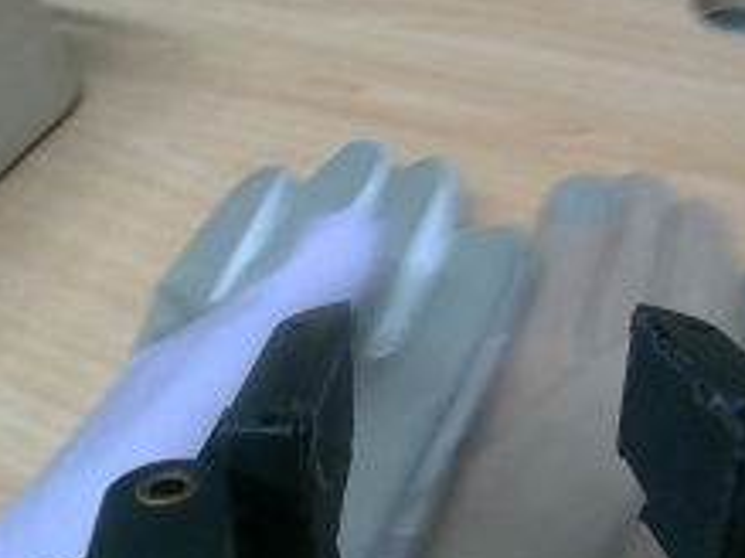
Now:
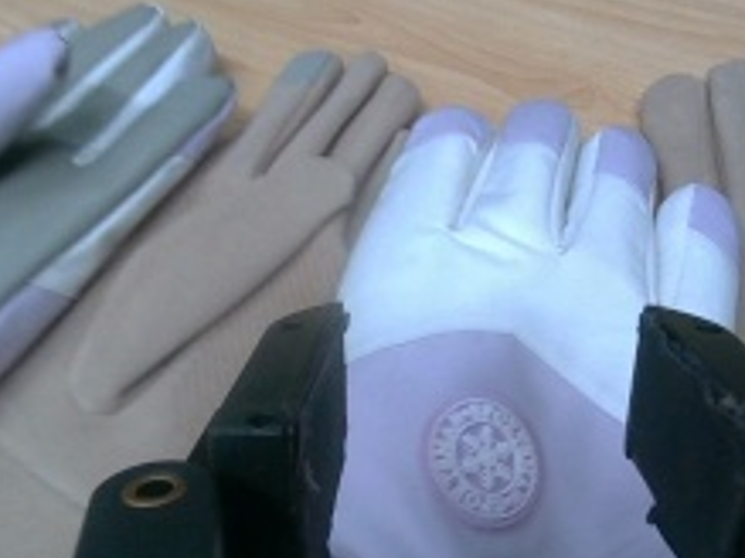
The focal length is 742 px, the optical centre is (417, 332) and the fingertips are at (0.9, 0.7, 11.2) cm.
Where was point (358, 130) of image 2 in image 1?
[687, 274]
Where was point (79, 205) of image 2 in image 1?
[412, 419]
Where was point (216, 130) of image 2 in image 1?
[522, 296]
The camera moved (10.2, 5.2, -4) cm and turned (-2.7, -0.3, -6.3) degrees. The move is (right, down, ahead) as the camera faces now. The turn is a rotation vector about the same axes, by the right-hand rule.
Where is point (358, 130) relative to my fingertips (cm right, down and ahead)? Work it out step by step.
Same point in image 1: (687, 274)
Lens distortion: small
With the camera's turn undone = (687, 274) rotated by (2.7, 0.3, 6.3) degrees = (699, 269)
Disparity in x = 699 - 358 = 341 px
Pixels from centre = 699 - 417 = 282 px
Depth = (focal length * move right - pixels from centre * move ahead) / disparity = (742 * 10.2 - 282 * (-4)) / 341 = (7568.4 - (-1128)) / 341 = 8696.4 / 341 = 25.5 cm
Right of the camera = (x - centre x) * depth / focal length = (358 - 417) * 25.5 / 742 = -2.0 cm
Down from the camera = (y - centre y) * depth / focal length = (130 - 332) * 25.5 / 742 = -6.9 cm
From the fingertips = (right, down, depth) - fingertips = (-2.0, -6.9, 25.5) - (0.9, 0.7, 11.2) = (-2.9, -7.6, 14.3) cm
Between the fingers? no
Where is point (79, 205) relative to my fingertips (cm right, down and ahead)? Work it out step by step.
Same point in image 1: (412, 419)
Lens distortion: small
With the camera's turn undone = (412, 419) rotated by (2.7, 0.3, 6.3) degrees = (408, 383)
Disparity in x = 408 - 79 = 329 px
Pixels from centre = 408 - 417 = -9 px
Depth = (focal length * move right - pixels from centre * move ahead) / disparity = (742 * 10.2 - (-9) * (-4)) / 329 = (7568.4 - 36) / 329 = 7532.4 / 329 = 22.9 cm
Right of the camera = (x - centre x) * depth / focal length = (79 - 417) * 22.9 / 742 = -10.4 cm
Down from the camera = (y - centre y) * depth / focal length = (205 - 332) * 22.9 / 742 = -3.9 cm
From the fingertips = (right, down, depth) - fingertips = (-10.4, -3.9, 22.9) - (0.9, 0.7, 11.2) = (-11.3, -4.6, 11.7) cm
Between the fingers? no
